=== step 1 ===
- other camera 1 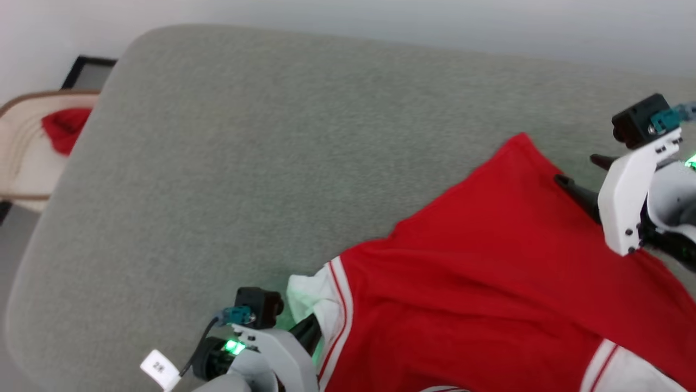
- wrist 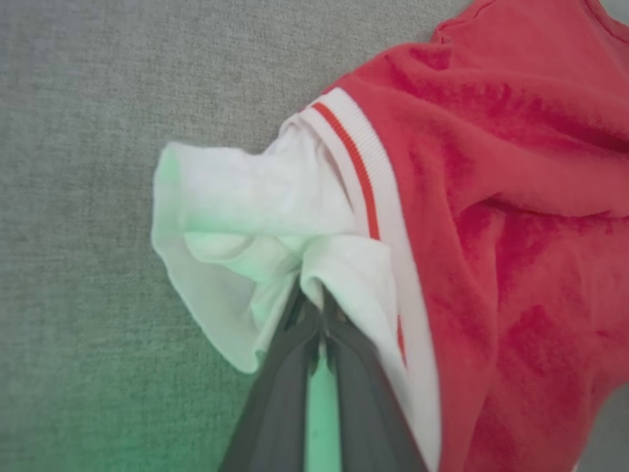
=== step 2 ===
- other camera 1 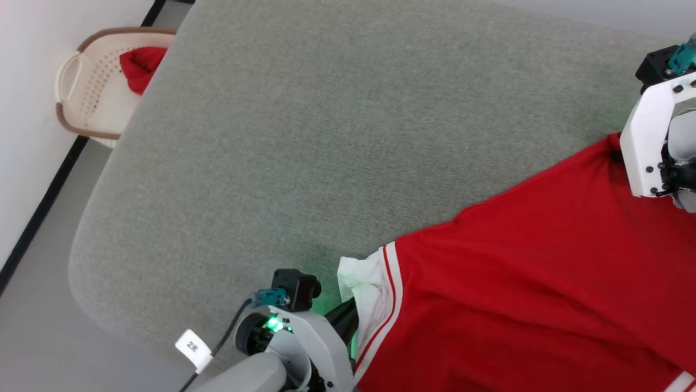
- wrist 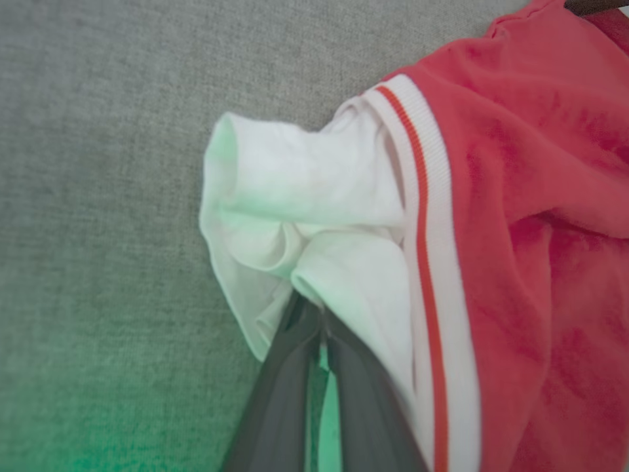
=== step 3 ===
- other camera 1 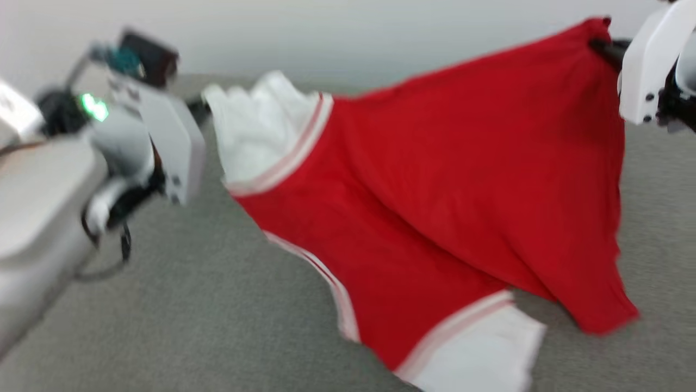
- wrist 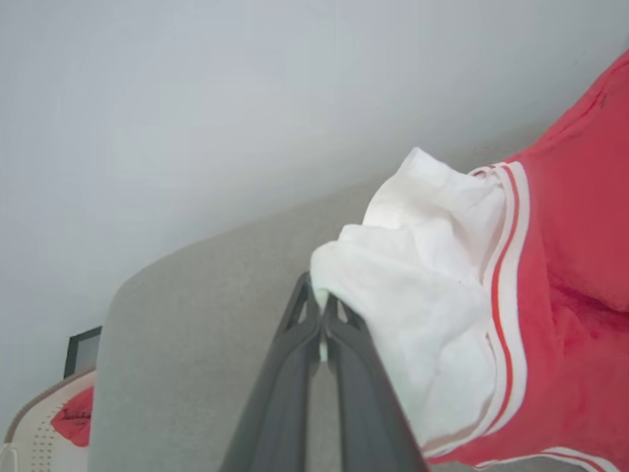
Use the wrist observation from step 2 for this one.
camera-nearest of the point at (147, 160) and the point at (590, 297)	the point at (147, 160)
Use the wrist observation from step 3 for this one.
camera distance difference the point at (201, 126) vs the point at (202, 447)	184 millimeters
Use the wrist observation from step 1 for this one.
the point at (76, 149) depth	95 millimeters
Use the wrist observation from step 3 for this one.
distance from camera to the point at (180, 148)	488 millimeters
